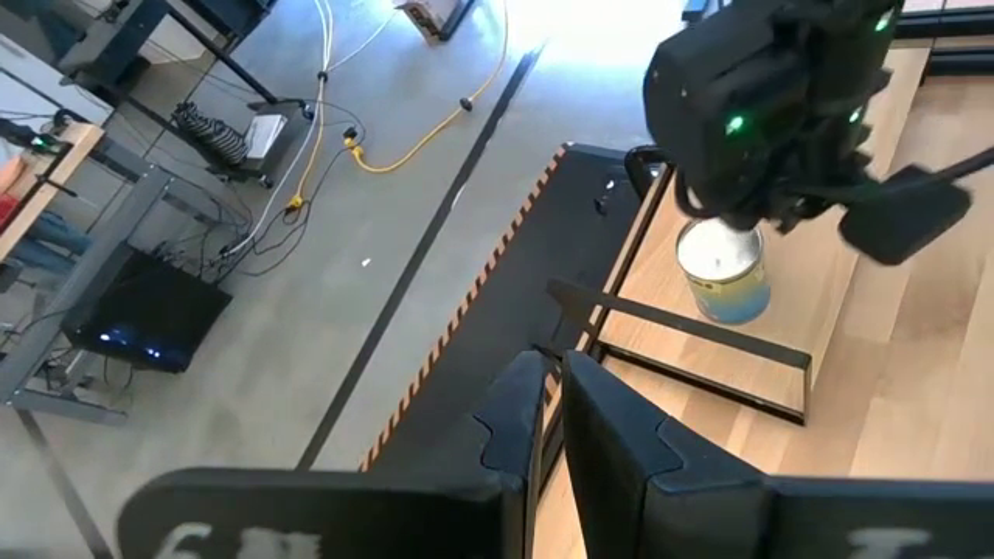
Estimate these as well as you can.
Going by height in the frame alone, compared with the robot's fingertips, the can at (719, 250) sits higher.
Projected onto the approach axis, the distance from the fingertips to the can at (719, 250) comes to 304 mm.
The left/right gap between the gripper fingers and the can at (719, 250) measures 170 mm to the right.
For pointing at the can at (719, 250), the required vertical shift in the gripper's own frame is down.
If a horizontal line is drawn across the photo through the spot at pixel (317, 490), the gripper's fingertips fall above it.
